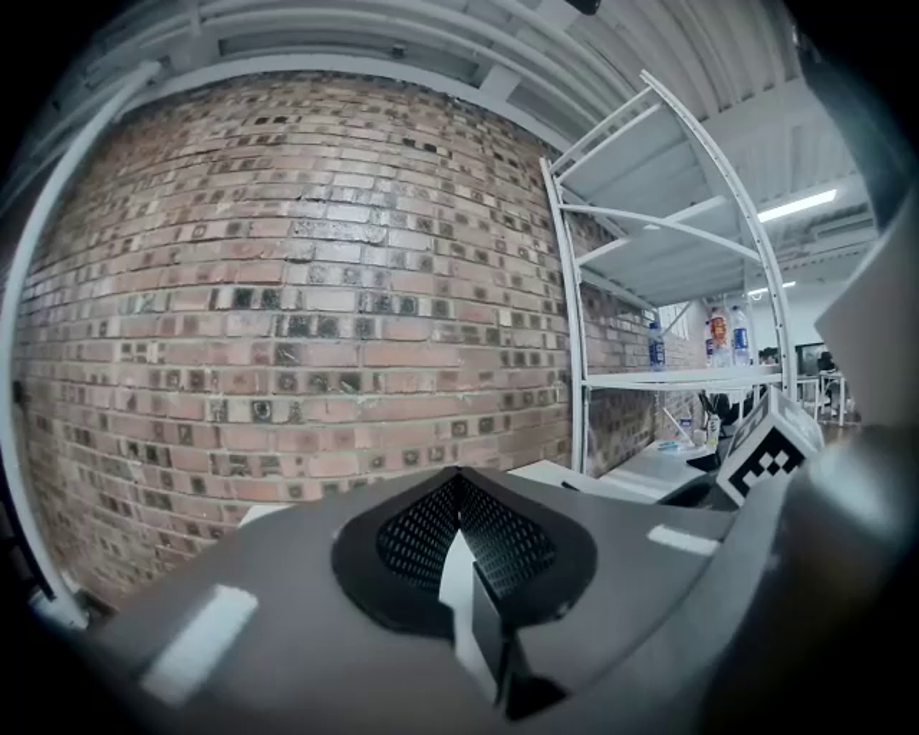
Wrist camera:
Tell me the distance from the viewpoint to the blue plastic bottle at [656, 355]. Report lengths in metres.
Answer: 0.782 m
